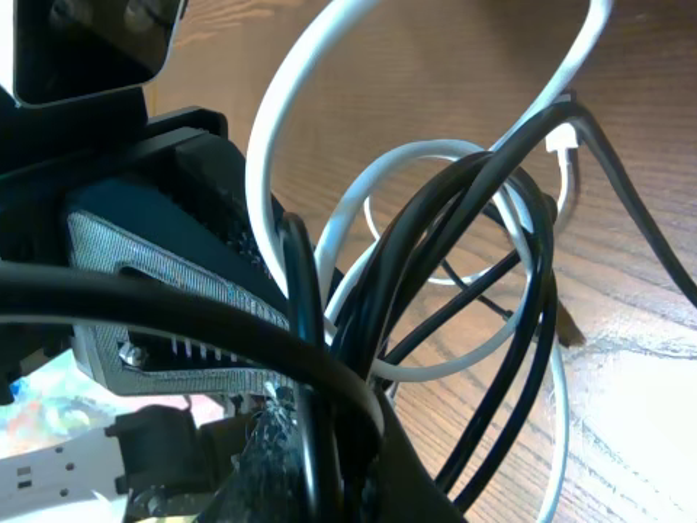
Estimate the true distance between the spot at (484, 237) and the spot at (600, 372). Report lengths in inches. 3.6 in
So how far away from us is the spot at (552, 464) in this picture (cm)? 24.2 cm
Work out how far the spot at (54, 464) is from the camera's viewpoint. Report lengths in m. 0.332 m
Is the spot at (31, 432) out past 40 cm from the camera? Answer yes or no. yes
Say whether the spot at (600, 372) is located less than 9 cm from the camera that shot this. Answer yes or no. no
